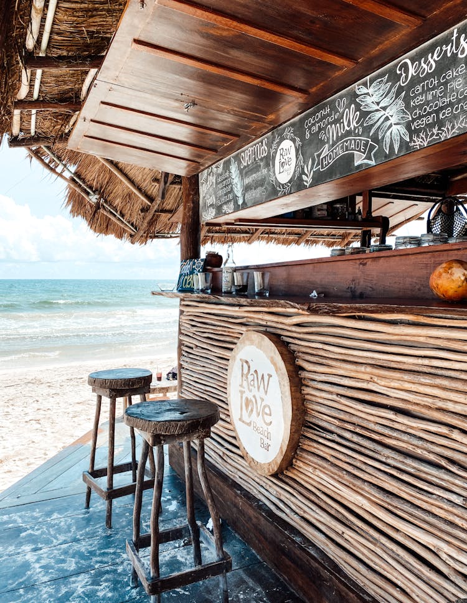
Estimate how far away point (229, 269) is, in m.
3.104
